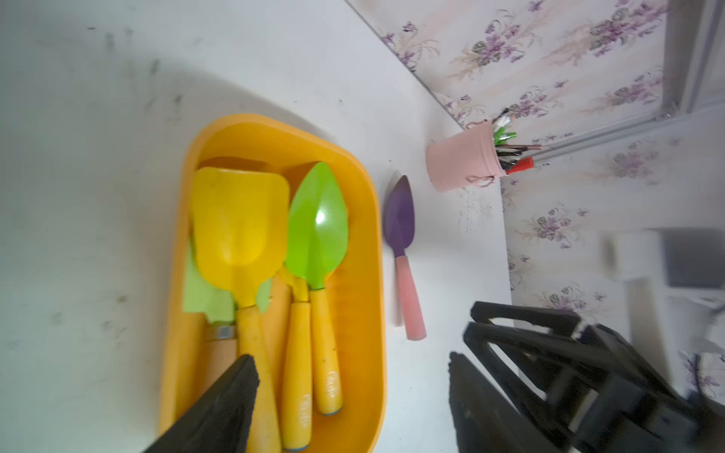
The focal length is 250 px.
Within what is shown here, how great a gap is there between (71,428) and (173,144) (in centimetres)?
17.4

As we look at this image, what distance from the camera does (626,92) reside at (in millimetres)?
576

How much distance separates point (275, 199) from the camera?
0.702 feet

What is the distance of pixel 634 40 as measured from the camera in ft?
1.525

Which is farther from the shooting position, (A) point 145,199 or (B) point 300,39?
(B) point 300,39

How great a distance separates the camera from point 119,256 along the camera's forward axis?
0.542ft

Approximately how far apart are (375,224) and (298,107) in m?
0.152

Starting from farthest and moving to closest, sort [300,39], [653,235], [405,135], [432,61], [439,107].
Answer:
[439,107]
[432,61]
[405,135]
[300,39]
[653,235]

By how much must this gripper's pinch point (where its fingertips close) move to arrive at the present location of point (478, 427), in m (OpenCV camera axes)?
(0.035, 0.006, -0.021)

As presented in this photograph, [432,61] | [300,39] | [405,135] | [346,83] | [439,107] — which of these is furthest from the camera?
[439,107]

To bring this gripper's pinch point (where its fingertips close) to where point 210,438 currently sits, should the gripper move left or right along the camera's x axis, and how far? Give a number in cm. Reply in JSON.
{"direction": "left", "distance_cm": 3.9}

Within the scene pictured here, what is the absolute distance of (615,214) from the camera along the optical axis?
66.5 centimetres

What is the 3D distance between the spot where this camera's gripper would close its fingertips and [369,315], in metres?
0.152

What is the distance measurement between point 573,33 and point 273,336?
666 millimetres

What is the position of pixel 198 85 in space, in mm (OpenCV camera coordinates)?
(-135, -109, 213)

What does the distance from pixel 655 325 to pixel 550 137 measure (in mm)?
759

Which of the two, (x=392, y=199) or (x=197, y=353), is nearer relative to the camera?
(x=197, y=353)

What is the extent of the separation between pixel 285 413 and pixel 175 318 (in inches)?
4.82

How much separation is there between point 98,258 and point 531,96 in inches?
30.79

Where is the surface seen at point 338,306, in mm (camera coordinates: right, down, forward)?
(-21, 82, 265)

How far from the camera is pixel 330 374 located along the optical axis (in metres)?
0.232

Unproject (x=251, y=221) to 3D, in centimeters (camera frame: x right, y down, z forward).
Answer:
(-8.7, -0.1, 20.5)

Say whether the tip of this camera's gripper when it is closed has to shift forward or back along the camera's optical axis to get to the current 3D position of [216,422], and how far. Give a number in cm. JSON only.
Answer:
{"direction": "back", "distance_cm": 2.6}

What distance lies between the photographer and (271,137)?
0.637 ft

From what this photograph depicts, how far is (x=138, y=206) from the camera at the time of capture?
175 mm

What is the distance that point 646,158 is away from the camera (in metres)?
0.638

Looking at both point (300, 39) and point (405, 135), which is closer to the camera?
point (300, 39)
